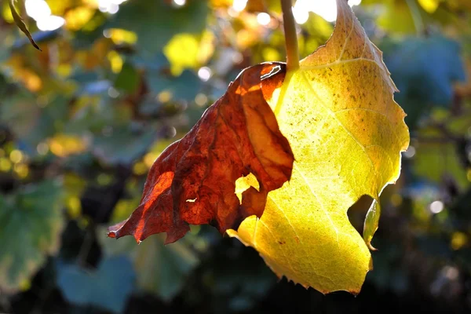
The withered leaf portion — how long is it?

3 inches

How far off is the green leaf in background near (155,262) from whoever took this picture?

24 inches

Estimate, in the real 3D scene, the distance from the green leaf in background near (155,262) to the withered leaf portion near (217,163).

13 inches

